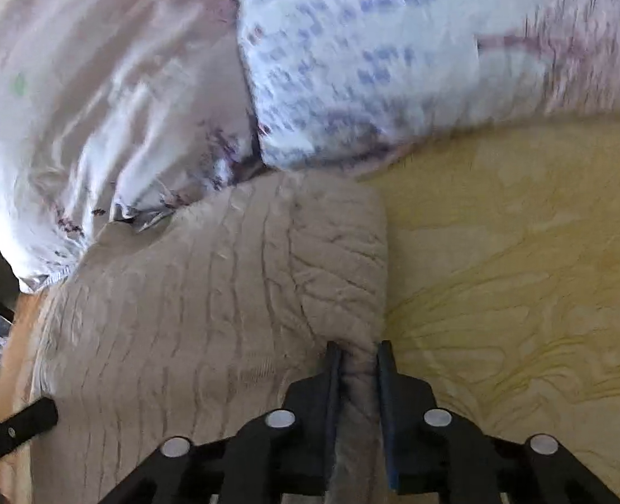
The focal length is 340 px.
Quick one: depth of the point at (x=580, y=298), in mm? 105 millimetres.
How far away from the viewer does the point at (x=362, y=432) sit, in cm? 10 centimetres.
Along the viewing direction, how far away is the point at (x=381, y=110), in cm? 17 centimetres.
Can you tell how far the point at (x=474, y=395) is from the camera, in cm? 11 centimetres.
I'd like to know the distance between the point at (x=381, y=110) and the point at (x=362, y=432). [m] 0.16 metres.
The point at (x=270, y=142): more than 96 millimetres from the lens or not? Yep.
